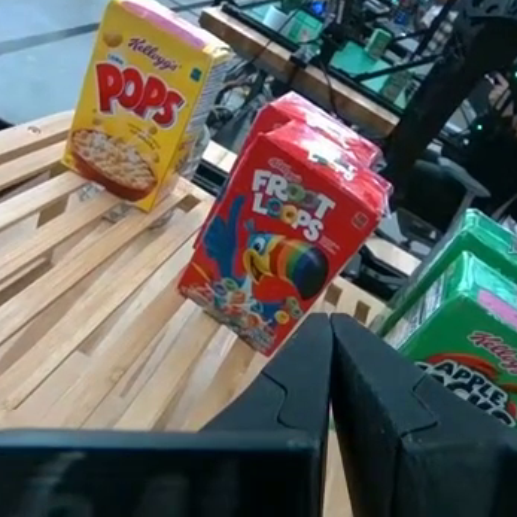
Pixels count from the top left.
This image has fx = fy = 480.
Which border of the image, left or right, is nearer to the yellow cereal box at (158, 60)?
Answer: left
Suppose a fan blew on the green cereal box at (489, 340) from the side that faces the centre of the picture. Which way would it get pushed, left or right?
Answer: right
